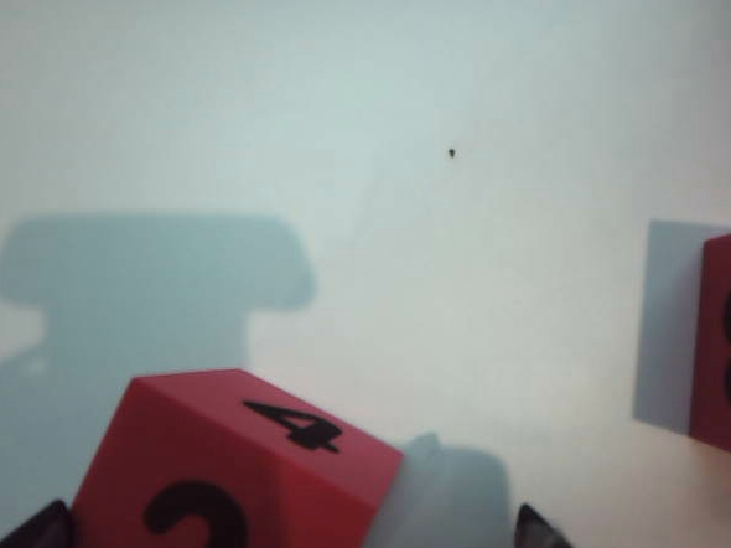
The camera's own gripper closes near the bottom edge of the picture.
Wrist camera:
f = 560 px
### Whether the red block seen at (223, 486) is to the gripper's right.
no

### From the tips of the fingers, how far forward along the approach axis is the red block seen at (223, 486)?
~0.6 centimeters

